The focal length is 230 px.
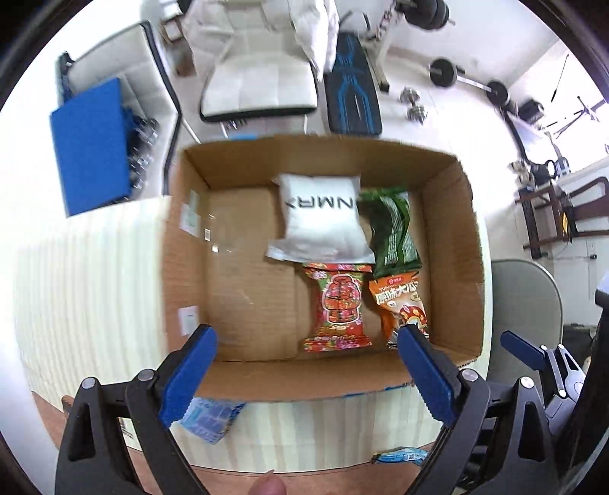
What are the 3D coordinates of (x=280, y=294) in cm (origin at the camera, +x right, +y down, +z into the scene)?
(-3.2, 4.7, 29.9)

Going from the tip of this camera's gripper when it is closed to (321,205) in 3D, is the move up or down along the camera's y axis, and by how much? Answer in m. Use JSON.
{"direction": "up", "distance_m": 0.094}

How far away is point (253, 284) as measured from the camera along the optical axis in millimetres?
297

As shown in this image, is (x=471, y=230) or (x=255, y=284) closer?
(x=471, y=230)

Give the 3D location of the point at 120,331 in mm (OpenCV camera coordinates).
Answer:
(-298, 117, 277)

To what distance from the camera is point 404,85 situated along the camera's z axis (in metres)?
1.248

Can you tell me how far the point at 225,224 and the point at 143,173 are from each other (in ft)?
1.875

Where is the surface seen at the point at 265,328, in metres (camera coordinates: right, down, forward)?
(-0.051, 0.091, 0.292)

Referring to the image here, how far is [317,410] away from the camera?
0.291 metres

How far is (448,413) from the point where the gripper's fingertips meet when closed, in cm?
9.2

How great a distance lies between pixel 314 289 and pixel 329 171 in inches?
6.01

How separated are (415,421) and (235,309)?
354mm

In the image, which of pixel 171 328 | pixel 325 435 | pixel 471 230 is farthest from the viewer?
pixel 325 435

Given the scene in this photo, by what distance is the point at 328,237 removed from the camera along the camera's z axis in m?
0.263

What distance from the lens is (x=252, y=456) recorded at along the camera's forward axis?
27.0 centimetres

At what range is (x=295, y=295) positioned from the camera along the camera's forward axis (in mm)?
301

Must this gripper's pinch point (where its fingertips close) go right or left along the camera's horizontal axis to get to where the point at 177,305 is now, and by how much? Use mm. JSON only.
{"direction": "left", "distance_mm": 131}

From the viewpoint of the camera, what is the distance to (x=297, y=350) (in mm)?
292

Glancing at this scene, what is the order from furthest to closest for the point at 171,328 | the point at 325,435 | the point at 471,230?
the point at 325,435
the point at 471,230
the point at 171,328

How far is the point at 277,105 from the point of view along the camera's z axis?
0.675 meters

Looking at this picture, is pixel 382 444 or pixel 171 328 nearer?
pixel 171 328

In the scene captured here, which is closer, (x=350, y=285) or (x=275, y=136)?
(x=275, y=136)

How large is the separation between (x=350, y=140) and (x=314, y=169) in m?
0.067

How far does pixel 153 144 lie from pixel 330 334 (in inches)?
32.25

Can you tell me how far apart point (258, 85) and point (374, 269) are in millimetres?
805

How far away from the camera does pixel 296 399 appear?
0.583 feet

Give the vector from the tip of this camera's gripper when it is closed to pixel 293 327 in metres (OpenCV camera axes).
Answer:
(-0.015, 0.055, 0.165)
